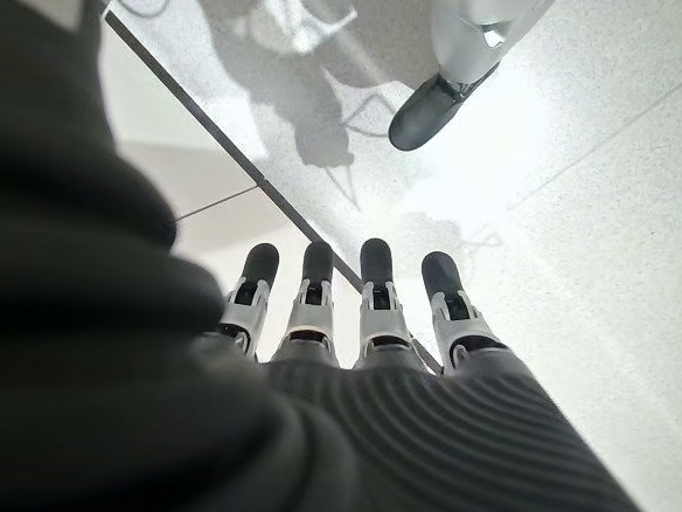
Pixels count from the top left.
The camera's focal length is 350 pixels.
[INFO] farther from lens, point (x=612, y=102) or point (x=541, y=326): Point (x=541, y=326).
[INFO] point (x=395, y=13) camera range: 486mm.
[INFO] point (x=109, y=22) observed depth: 480mm.
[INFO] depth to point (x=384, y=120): 530mm.
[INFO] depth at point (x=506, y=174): 538mm.
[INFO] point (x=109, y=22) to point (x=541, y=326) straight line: 800mm.
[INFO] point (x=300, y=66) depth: 519mm.
